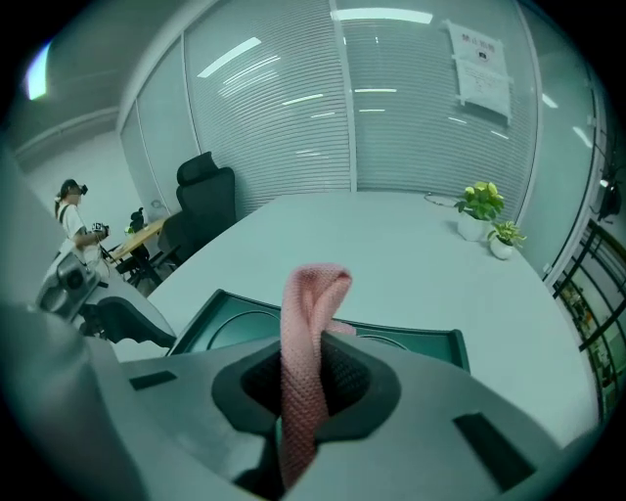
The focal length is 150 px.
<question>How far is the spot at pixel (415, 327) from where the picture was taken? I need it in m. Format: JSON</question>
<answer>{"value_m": 0.155}</answer>
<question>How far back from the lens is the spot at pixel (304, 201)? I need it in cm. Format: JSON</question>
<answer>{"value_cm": 65.5}</answer>
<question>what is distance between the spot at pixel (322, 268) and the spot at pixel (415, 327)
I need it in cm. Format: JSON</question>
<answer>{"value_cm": 16.0}</answer>
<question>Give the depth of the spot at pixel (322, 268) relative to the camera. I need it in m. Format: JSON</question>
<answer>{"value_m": 0.098}</answer>
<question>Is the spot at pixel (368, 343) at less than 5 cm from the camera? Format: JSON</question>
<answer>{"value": false}</answer>
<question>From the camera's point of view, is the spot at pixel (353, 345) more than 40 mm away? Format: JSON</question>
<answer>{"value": true}</answer>
